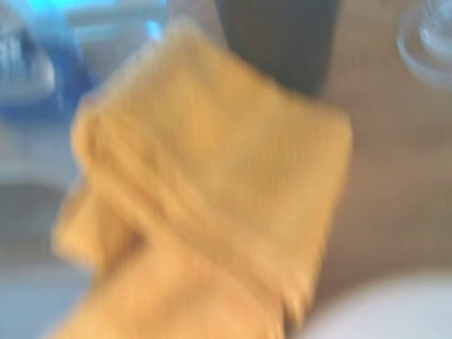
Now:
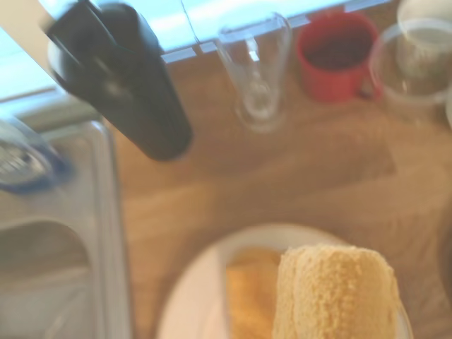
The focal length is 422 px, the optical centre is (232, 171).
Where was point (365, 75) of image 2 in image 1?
out of view
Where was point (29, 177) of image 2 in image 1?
[25, 90]
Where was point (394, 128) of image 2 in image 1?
out of view
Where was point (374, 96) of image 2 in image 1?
out of view
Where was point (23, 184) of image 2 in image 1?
[14, 101]
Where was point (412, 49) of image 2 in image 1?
out of view
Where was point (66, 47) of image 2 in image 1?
out of view
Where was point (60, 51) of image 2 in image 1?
out of view
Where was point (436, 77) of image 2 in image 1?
out of view
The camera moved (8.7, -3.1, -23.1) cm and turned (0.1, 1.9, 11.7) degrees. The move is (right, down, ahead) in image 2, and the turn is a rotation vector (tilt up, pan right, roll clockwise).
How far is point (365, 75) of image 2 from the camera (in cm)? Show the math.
Match in image 1: out of view, so can't triangulate
Depth by eye ≈ 48.6 cm
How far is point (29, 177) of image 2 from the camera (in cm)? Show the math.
Match in image 1: (25, 90)
Lens distortion: small
Without the rotation = (25, 90) rotated by (-0.1, -1.9, -11.7) degrees = (-5, 135)
Parallax in y = 135 - 177 = -42 px
Pixels from centre = 135 - 171 = -36 px
Depth = (focal length × move down - pixels from centre × move ahead) / parallax = (422 × (-3.1) - (-36) × (-23.1)) / (-42) = (-1308.2 - 831.6) / (-42) = -2139.8 / (-42) = 50.9 cm
